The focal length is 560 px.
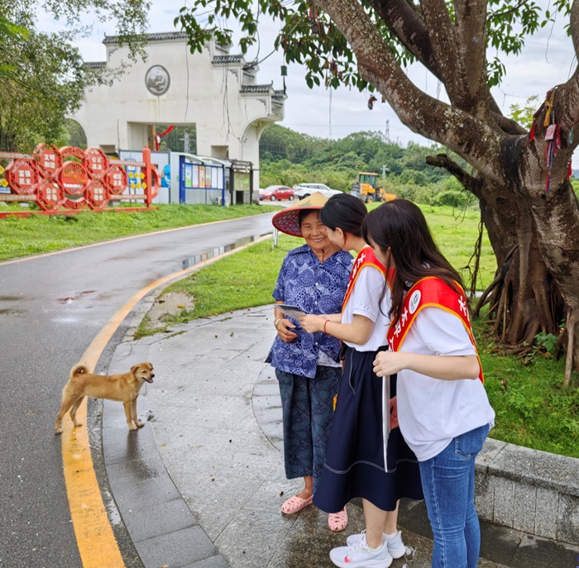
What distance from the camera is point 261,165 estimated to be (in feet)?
198

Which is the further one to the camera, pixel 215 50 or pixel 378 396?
pixel 215 50

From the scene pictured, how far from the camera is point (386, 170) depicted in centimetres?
5847

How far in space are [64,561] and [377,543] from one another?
58.9 inches

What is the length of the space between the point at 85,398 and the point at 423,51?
439 centimetres

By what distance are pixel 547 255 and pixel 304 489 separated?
2.36 metres

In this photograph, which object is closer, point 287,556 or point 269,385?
point 287,556

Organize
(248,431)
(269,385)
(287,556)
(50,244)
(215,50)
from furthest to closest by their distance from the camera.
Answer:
(215,50), (50,244), (269,385), (248,431), (287,556)

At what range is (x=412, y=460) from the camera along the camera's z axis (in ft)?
8.10

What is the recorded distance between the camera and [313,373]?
2920 mm

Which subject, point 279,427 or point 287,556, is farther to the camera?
point 279,427

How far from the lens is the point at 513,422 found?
3.69 meters

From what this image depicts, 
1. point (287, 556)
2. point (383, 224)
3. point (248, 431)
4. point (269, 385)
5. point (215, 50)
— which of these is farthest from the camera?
point (215, 50)

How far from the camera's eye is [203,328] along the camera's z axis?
22.8ft

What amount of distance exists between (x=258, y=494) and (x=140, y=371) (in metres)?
1.41

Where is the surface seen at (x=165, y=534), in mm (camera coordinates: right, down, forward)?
(-634, 1284, 2881)

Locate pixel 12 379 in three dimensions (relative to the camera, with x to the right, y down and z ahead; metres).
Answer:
(-2.50, 0.86, 5.07)

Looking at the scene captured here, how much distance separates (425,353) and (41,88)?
641 inches

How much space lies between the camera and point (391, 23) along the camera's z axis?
17.7ft

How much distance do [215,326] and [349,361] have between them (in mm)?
4750

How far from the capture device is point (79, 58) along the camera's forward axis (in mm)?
16984

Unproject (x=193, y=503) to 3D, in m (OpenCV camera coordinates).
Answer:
(-0.54, 1.24, 3.16)

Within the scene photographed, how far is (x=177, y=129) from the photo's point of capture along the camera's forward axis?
5738 centimetres
